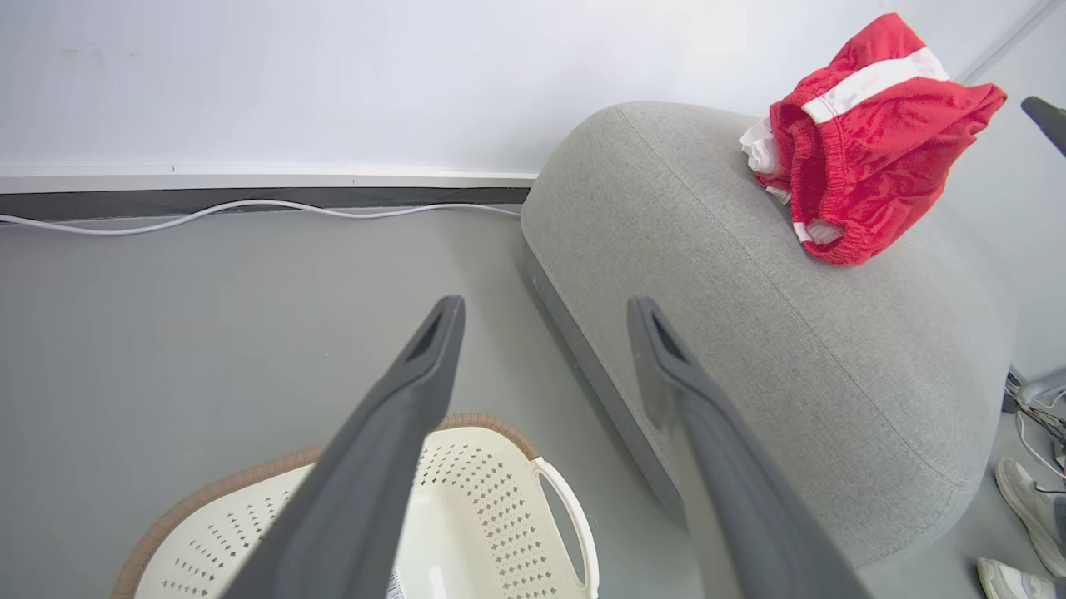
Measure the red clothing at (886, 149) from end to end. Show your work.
Real size ≈ 15.1 cm
Opposite edges: (816, 71), (934, 203)
Size in pixels = √((934 - 816)² + (203 - 71)²) = 177 px
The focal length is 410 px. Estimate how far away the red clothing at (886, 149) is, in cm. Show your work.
Distance from the camera = focal length × real size / size in pixels = 410 × 15.1 / 177 = 35.0 cm
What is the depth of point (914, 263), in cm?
40.2
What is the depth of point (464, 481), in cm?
37.8
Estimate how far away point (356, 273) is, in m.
0.490
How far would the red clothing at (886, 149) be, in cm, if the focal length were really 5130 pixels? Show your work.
Distance from the camera = focal length × real size / size in pixels = 5130 × 15.1 / 177 = 437.6 cm
